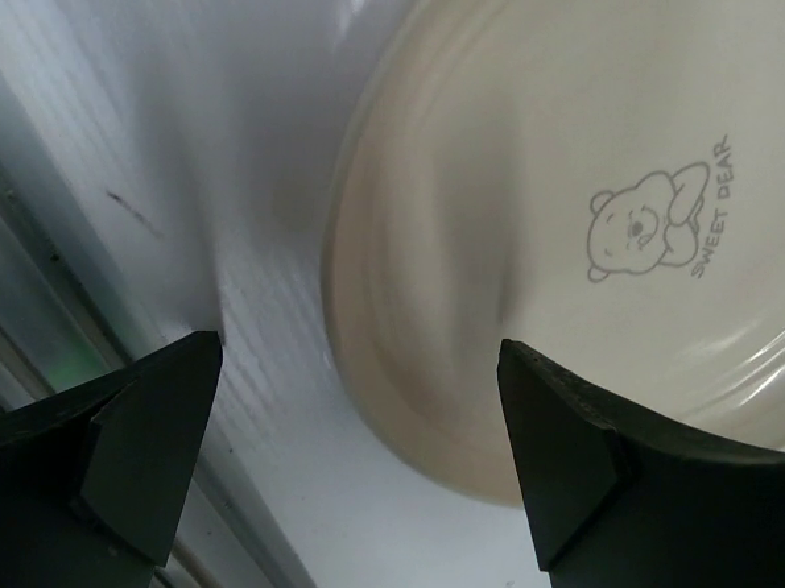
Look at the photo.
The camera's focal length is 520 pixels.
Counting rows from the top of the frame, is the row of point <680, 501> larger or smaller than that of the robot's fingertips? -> The row number is larger for point <680, 501>.
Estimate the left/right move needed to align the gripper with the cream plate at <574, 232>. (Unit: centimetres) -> Looks like 6.3cm to the right.
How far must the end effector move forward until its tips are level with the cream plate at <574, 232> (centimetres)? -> 2.5cm ahead.
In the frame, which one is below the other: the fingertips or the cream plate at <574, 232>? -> In the frame, the fingertips are below the cream plate at <574, 232>.
